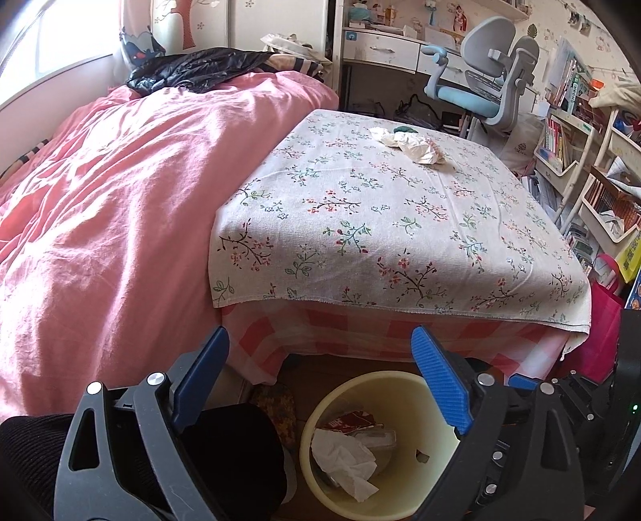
The range from the camera to the point at (x=131, y=384) is one hundred twenty-seven millimetres.
In this image, the depth of the point at (x=476, y=259) is roughly two hundred ten millimetres.
The point at (x=131, y=384) and the point at (x=329, y=229) are two hundred fourteen millimetres apart.
The distance between the lens and the point at (x=329, y=229) is two hundred twenty-one millimetres.
From the viewpoint of this photo, the point at (x=146, y=247) is one hundred seventy-three millimetres away.
Going straight from the point at (x=146, y=247) to the point at (x=196, y=367) covers one hundred fifty millimetres.
The difference in camera distance, the point at (x=154, y=89) minus the point at (x=196, y=367), is six hundred thirty-eight millimetres.
